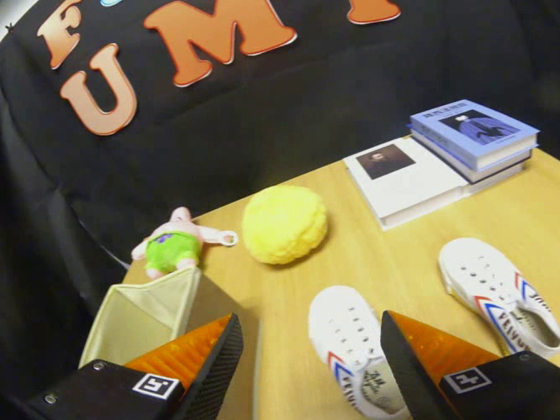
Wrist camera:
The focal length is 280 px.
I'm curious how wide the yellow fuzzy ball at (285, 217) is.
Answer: The estimated width of the yellow fuzzy ball at (285, 217) is 14 centimetres.
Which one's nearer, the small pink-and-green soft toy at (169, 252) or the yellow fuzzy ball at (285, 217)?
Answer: Of the two, the small pink-and-green soft toy at (169, 252) and the yellow fuzzy ball at (285, 217), the one nearest the camera is the yellow fuzzy ball.
